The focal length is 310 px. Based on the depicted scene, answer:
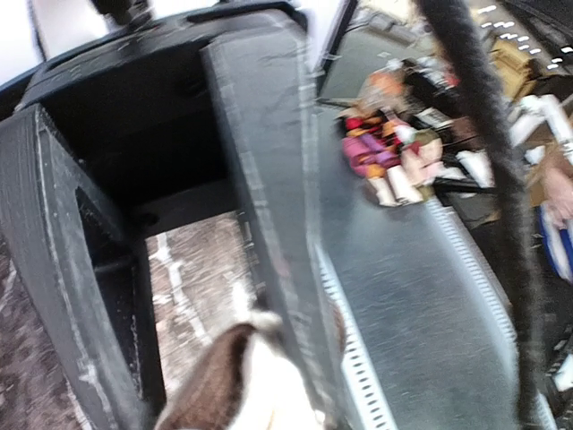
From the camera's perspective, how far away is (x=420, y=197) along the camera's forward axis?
61.6cm

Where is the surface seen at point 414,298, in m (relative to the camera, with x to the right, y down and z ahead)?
(0.222, 0.135, 0.460)

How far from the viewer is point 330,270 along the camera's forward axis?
1.490 ft

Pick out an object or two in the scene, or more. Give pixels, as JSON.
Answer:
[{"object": "sock", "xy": [260, 376]}, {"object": "black cable", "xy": [494, 134]}]

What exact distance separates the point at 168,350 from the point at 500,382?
0.529 m

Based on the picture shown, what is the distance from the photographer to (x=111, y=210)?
0.080 meters

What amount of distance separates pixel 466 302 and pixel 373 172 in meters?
0.330

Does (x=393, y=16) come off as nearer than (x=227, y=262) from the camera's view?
No

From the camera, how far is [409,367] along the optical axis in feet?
1.220

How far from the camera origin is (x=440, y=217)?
64.2 cm

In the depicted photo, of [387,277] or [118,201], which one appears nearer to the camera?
[118,201]

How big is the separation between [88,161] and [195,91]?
0.117 feet

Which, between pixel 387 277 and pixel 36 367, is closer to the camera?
pixel 36 367

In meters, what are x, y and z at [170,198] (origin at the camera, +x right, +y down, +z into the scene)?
(-0.036, -0.006, 0.098)

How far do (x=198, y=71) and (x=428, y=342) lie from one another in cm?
48.1

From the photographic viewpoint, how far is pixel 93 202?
0.067m

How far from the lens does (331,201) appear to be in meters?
0.561

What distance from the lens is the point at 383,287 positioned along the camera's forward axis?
1.501 feet
